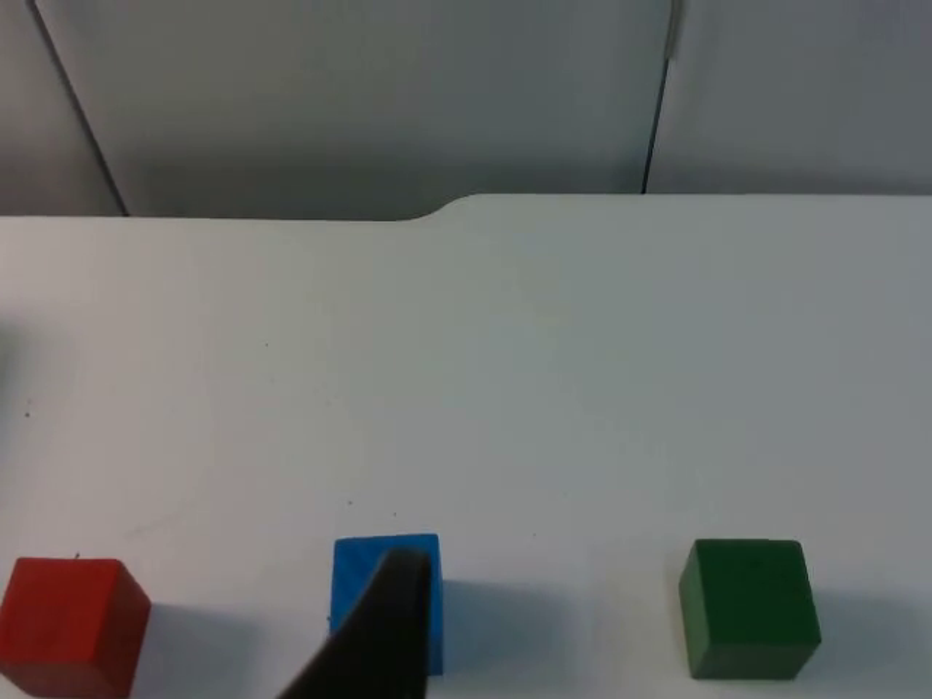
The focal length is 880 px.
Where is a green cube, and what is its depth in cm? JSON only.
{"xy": [750, 607], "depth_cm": 40.0}
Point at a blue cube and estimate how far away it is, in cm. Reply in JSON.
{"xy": [354, 567], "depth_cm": 41.4}
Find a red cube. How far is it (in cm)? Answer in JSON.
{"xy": [69, 624], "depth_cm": 40.4}
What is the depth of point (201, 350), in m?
0.571
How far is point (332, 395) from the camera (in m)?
0.545
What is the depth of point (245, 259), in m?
0.623
